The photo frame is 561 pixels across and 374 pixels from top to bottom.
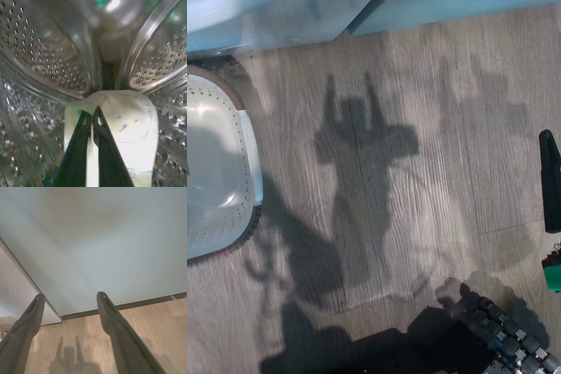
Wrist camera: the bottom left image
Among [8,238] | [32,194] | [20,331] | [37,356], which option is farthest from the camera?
[37,356]

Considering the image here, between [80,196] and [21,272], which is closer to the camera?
[80,196]

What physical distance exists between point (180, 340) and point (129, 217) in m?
0.421

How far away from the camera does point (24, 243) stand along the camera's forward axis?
7.74 inches

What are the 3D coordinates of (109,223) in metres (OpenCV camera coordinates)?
(0.025, -0.089, 0.207)

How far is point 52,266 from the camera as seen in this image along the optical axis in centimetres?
24.8

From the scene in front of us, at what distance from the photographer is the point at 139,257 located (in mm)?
279

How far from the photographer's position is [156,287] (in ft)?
1.259

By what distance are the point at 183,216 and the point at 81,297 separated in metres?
0.269

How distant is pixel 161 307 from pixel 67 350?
375mm

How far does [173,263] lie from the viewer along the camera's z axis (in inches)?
12.42

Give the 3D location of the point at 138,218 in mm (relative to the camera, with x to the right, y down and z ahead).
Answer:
(70, -98, 210)

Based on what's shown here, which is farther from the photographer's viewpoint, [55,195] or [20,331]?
[55,195]

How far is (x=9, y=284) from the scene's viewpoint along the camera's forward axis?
0.262 metres

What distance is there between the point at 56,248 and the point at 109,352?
37.4cm

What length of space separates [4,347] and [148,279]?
0.345 metres

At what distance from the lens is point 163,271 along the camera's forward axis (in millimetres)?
333

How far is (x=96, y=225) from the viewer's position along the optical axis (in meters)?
0.204

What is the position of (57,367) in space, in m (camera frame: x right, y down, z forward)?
(-0.117, 0.290, 0.400)

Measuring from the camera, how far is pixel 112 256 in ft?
0.854

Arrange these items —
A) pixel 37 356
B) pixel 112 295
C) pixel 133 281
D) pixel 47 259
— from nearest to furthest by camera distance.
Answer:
pixel 47 259 < pixel 133 281 < pixel 112 295 < pixel 37 356

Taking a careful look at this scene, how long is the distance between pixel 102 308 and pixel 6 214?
0.183 metres

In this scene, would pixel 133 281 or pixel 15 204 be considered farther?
pixel 133 281
